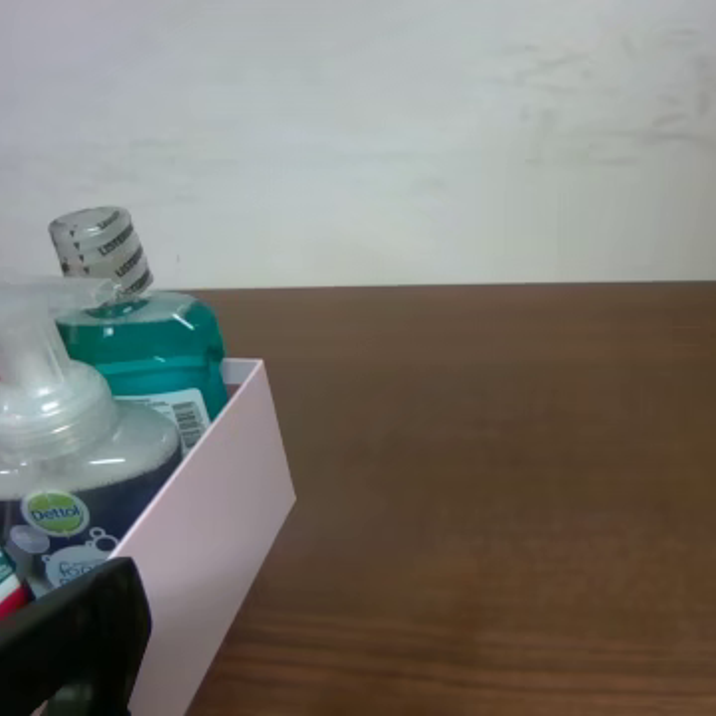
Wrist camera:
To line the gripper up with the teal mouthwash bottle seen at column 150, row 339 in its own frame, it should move 13 cm to the left and 4 cm down.
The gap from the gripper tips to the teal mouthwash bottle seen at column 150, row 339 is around 23 cm.
